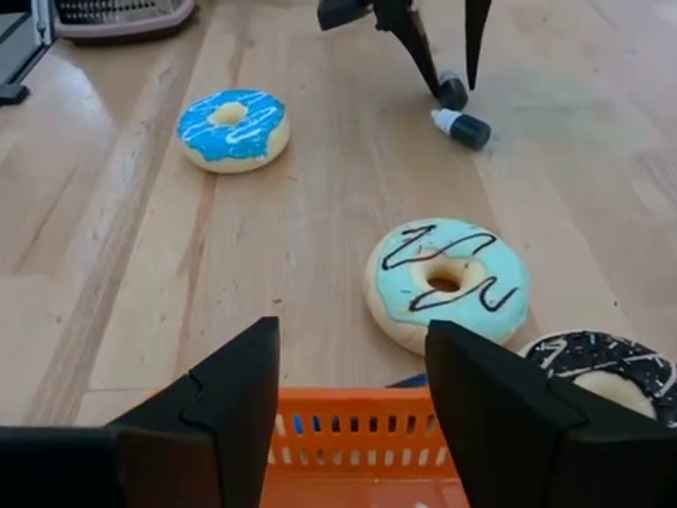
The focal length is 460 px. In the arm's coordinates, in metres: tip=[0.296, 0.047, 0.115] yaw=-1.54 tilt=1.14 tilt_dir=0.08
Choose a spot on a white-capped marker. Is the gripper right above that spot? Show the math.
White-capped marker: at (460, 126)
Going straight down, the gripper lands at: (363, 493)
Gap right in the image: about 0.091 m
Gap up in the image: about 0.238 m
Image right, in the arm's axes = (cos(yaw), sin(yaw)) = (cos(-1.54), sin(-1.54)) = (0.031, -1.000)
Image up, in the arm's axes = (-sin(yaw), cos(yaw)) = (1.000, 0.031)
Move = gap right * image right + gap up * image up = 0.091 * (0.031, -1.000) + 0.238 * (1.000, 0.031) = (0.241, -0.084) m
Target = tip + move = (0.296, 0.047) + (0.241, -0.084) = (0.537, -0.037) m
Length of the move = sqrt(0.241^2 + (-0.084)^2) = 0.255 m
Lined up (within 0.02 m)? 0.255 >= 0.02, so no
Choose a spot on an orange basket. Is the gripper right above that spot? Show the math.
Orange basket: at (358, 452)
Going straight down, the gripper lands at: (363, 493)
Gap right in the image: about -0.001 m
Gap up in the image: about 0.009 m
Image right, in the arm's axes = (cos(yaw), sin(yaw)) = (cos(-1.54), sin(-1.54)) = (0.031, -1.000)
Image up, in the arm's axes = (-sin(yaw), cos(yaw)) = (1.000, 0.031)
Move = gap right * image right + gap up * image up = -0.001 * (0.031, -1.000) + 0.009 * (1.000, 0.031) = (0.009, 0.001) m
Target = tip + move = (0.296, 0.047) + (0.009, 0.001) = (0.305, 0.048) m
Length of the move = sqrt(0.009^2 + 0.001^2) = 0.009 m
Lined up (within 0.02 m)? 0.009 < 0.02, so yes
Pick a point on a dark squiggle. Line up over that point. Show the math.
Dark squiggle: at (491, 280)
Going straight down, the gripper lands at: (363, 493)
Gap right in the image: about 0.070 m
Gap up in the image: about 0.085 m
Image right, in the arm's axes = (cos(yaw), sin(yaw)) = (cos(-1.54), sin(-1.54)) = (0.031, -1.000)
Image up, in the arm's axes = (-sin(yaw), cos(yaw)) = (1.000, 0.031)
Move = gap right * image right + gap up * image up = 0.070 * (0.031, -1.000) + 0.085 * (1.000, 0.031) = (0.087, -0.067) m
Target = tip + move = (0.296, 0.047) + (0.087, -0.067) = (0.383, -0.020) m
Length of the move = sqrt(0.087^2 + (-0.067)^2) = 0.110 m
Lined up before the move (within 0.02 m)? 0.110 >= 0.02, so no
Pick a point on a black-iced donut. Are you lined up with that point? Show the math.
Black-iced donut: at (576, 353)
Going straight down, the gripper lands at: (363, 493)
Gap right in the image: about 0.093 m
Gap up in the image: about 0.043 m
Image right, in the arm's axes = (cos(yaw), sin(yaw)) = (cos(-1.54), sin(-1.54)) = (0.031, -1.000)
Image up, in the arm's axes = (-sin(yaw), cos(yaw)) = (1.000, 0.031)
Move = gap right * image right + gap up * image up = 0.093 * (0.031, -1.000) + 0.043 * (1.000, 0.031) = (0.046, -0.092) m
Target = tip + move = (0.296, 0.047) + (0.046, -0.092) = (0.342, -0.045) m
Length of the move = sqrt(0.046^2 + (-0.092)^2) = 0.103 m
Lined up (within 0.02 m)? 0.103 >= 0.02, so no
